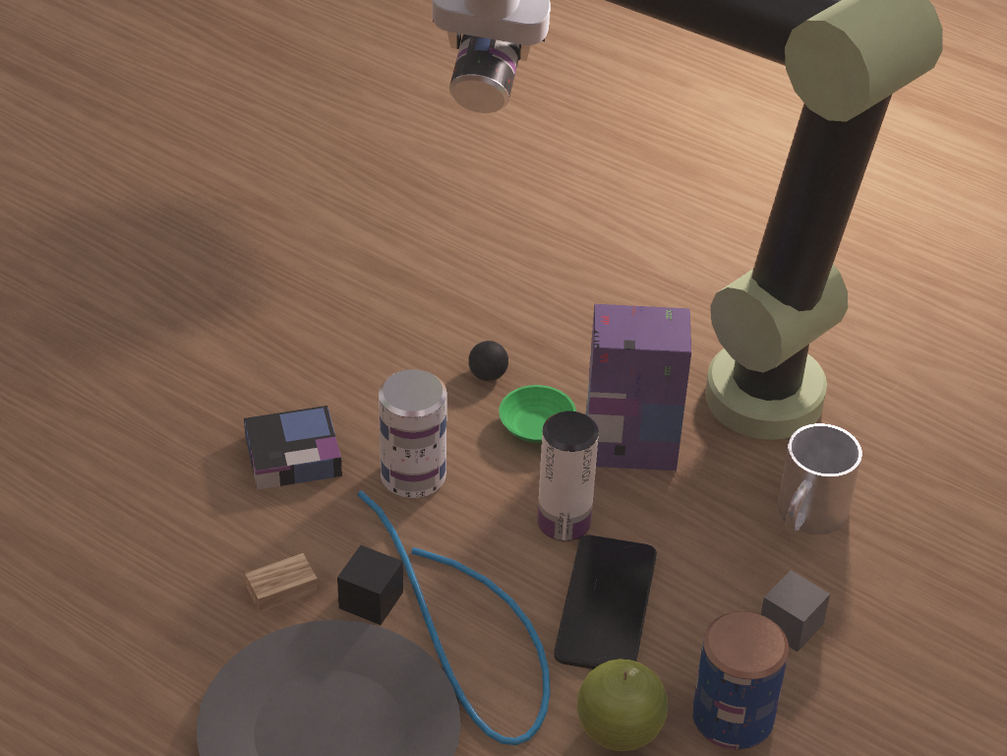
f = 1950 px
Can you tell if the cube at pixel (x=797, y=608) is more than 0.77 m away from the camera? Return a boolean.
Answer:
True
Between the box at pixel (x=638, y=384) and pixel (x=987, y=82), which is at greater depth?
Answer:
pixel (x=987, y=82)
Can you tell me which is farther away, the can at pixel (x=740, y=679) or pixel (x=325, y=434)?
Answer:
pixel (x=325, y=434)
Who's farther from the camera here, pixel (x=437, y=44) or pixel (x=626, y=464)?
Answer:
pixel (x=437, y=44)
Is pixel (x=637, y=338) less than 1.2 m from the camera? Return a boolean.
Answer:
False
